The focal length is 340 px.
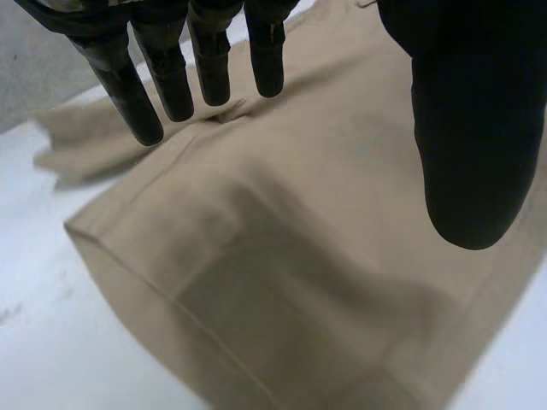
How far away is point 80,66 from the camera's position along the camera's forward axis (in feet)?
2.187

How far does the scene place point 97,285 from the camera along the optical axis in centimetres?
22.6

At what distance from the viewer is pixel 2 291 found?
0.247 meters

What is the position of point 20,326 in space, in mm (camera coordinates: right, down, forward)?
(-164, 77, 215)

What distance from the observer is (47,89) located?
651 millimetres

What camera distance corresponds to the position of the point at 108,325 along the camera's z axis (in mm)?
206

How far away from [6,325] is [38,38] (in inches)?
24.15

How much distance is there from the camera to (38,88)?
2.109 feet

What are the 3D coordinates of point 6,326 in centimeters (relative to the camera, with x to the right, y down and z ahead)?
(-17.5, 7.8, 21.8)

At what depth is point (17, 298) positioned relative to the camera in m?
0.236

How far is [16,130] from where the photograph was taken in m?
0.628

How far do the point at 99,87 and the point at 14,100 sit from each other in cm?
15.0
